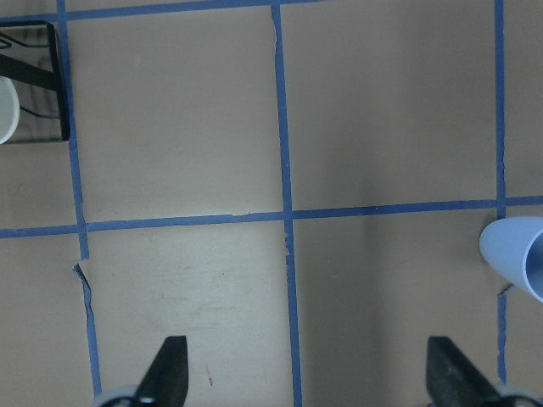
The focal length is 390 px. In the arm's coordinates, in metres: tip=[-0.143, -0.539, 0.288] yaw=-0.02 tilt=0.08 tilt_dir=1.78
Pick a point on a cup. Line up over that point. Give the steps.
Cup: pixel (512, 241)
Spot straight below the gripper: (291, 246)
Gap right in the image ≈ 0.208 m
Gap up in the image ≈ 0.010 m
Image right, in the arm's axes = (cos(yaw), sin(yaw)) = (cos(-0.02), sin(-0.02)) = (1.000, -0.020)
Image up, in the arm's axes = (-sin(yaw), cos(yaw)) = (0.020, 1.000)
Move = gap right * image right + gap up * image up = 0.208 * (1.000, -0.020) + 0.010 * (0.020, 1.000) = (0.208, 0.006) m
New position = tip + move = (-0.143, -0.539) + (0.208, 0.006) = (0.065, -0.533) m
Length of the move = sqrt(0.208^2 + 0.006^2) = 0.208 m
Already lined up (within 0.02 m)? 0.208 >= 0.02, so no
